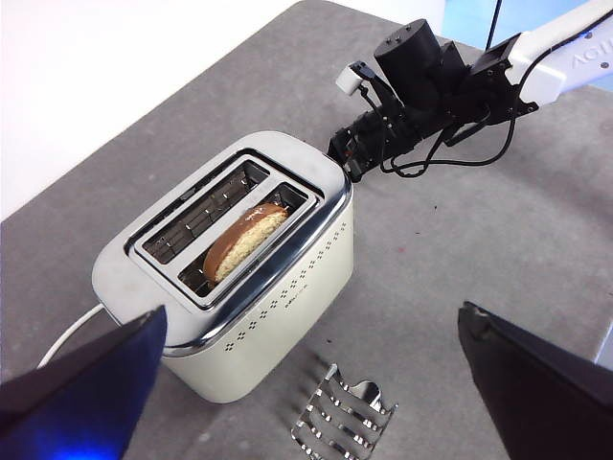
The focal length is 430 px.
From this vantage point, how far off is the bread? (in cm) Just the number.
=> 40.9
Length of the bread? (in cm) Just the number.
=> 9.5
